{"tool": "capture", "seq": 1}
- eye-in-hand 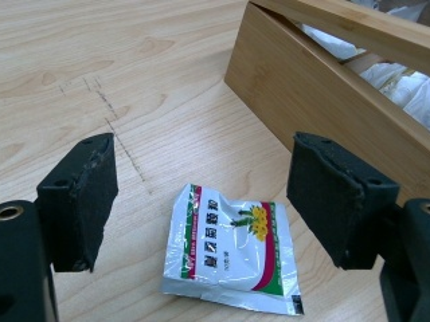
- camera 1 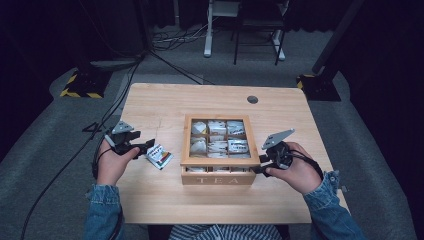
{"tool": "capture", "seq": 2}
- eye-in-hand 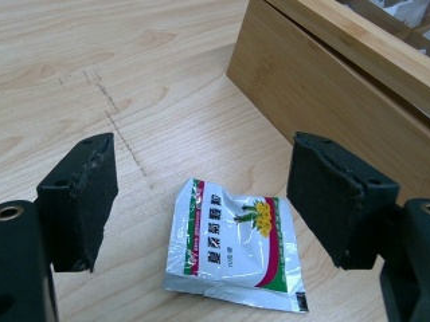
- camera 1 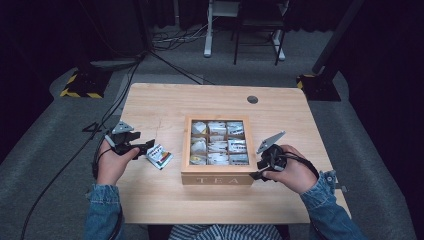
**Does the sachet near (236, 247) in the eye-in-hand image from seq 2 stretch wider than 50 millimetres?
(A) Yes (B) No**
(A)

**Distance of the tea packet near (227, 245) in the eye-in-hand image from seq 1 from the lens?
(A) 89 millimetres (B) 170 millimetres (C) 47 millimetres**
(B)

